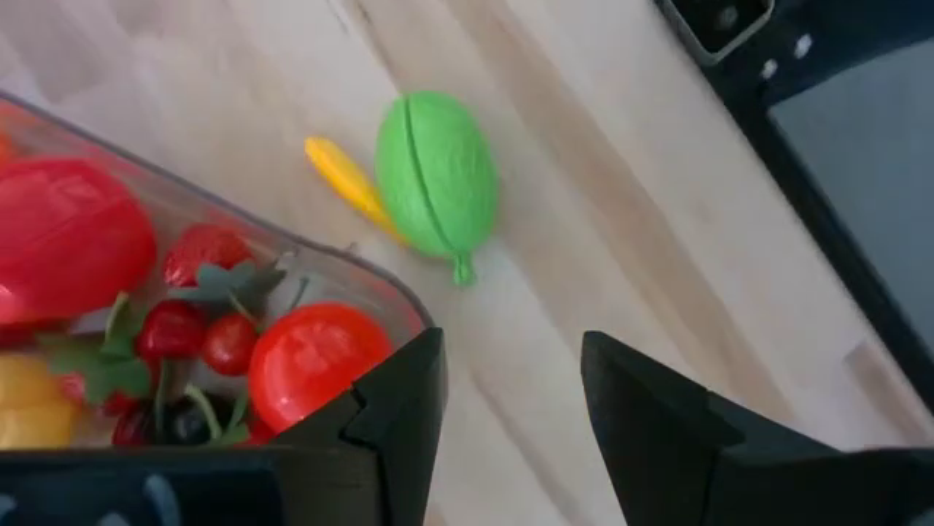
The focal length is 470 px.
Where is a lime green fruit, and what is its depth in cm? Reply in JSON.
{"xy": [435, 173], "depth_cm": 17.9}
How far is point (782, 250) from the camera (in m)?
0.243
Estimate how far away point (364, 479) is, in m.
0.050
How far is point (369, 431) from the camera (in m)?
0.061
